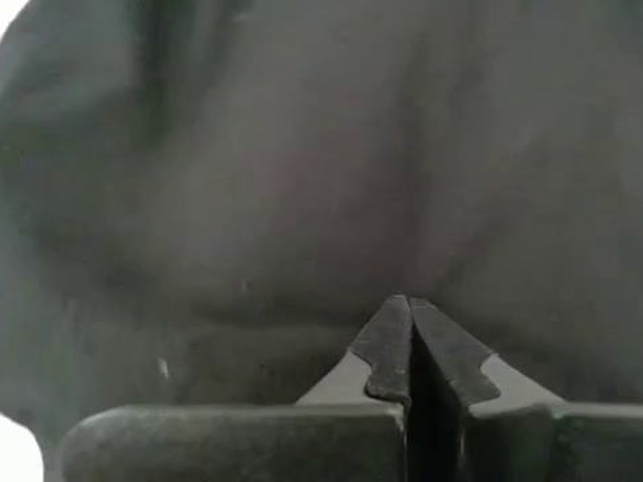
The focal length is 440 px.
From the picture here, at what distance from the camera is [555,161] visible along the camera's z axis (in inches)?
4.88

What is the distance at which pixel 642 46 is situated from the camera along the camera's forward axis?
12.7 centimetres

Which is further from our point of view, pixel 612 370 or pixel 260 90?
pixel 260 90

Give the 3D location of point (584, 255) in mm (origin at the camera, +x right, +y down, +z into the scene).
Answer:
(74, 4, 115)

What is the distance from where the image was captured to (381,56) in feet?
0.46

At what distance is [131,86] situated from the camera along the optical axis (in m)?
0.17

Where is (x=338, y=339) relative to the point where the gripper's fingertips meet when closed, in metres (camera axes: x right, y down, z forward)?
(-0.016, 0.009, 0.018)

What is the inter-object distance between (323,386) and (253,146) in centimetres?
9.8

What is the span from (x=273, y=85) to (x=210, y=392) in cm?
9.9

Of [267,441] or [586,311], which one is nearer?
[267,441]

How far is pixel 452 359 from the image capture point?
0.07 meters

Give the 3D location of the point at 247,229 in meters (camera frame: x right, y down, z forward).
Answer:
(-0.022, -0.003, 0.137)

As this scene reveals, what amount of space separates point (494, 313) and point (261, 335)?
0.07 m

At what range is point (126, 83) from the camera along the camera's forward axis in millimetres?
168

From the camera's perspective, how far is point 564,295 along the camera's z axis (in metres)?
0.11

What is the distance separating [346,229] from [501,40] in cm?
8.0

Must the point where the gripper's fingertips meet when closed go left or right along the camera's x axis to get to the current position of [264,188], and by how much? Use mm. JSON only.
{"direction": "left", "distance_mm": 39}

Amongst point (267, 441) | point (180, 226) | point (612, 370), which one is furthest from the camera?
point (180, 226)

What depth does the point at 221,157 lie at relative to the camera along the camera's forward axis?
0.15 meters

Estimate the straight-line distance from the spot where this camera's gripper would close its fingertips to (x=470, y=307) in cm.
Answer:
2.4

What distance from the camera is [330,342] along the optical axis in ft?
0.41

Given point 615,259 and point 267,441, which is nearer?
point 267,441

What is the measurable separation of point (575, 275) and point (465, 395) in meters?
0.08

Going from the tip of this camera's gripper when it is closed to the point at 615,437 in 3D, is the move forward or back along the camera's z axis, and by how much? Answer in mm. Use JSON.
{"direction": "back", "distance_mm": 76}

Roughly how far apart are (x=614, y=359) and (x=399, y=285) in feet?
0.20

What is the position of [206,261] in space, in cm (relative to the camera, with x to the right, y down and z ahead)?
(-3.5, 0.6, 13.9)

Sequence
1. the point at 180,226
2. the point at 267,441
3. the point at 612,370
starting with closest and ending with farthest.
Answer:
the point at 267,441, the point at 612,370, the point at 180,226
